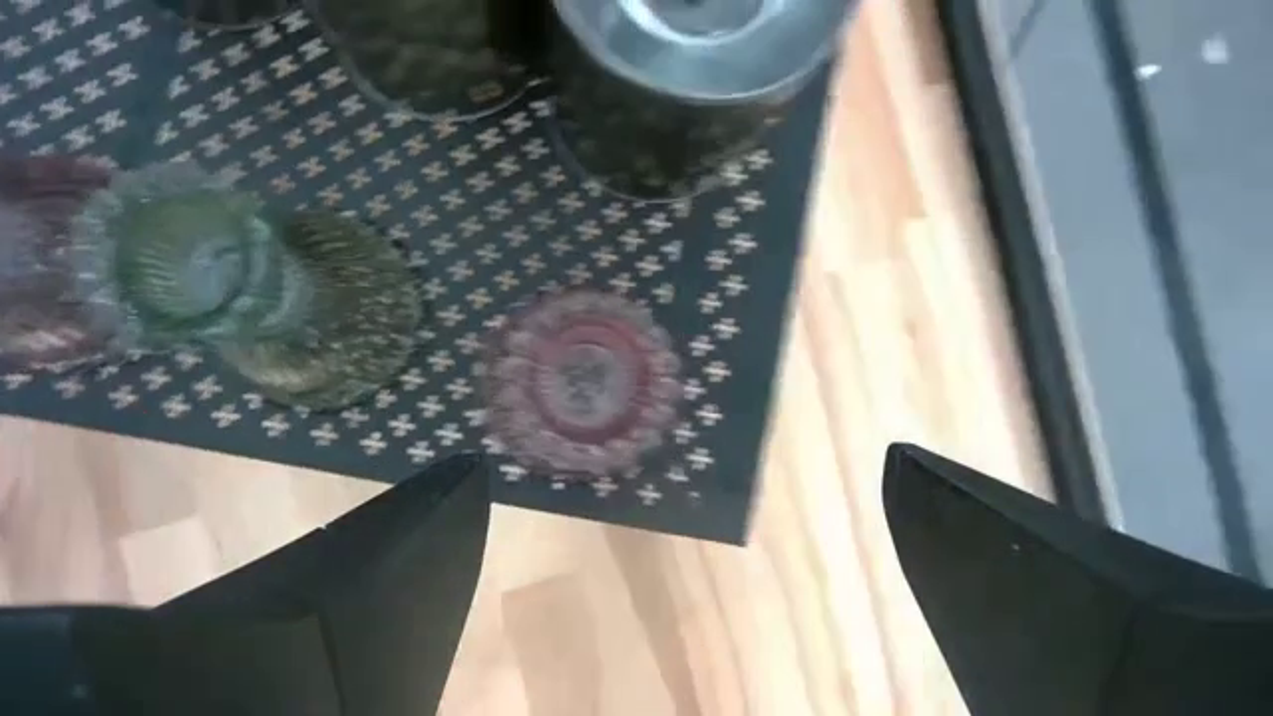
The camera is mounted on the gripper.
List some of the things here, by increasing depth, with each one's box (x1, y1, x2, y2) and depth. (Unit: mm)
- green glass cup: [72, 163, 282, 348], 135 mm
- dark glass cup: [549, 0, 851, 201], 149 mm
- dark glass cup: [308, 0, 545, 119], 184 mm
- dark patterned mat: [0, 0, 825, 543], 226 mm

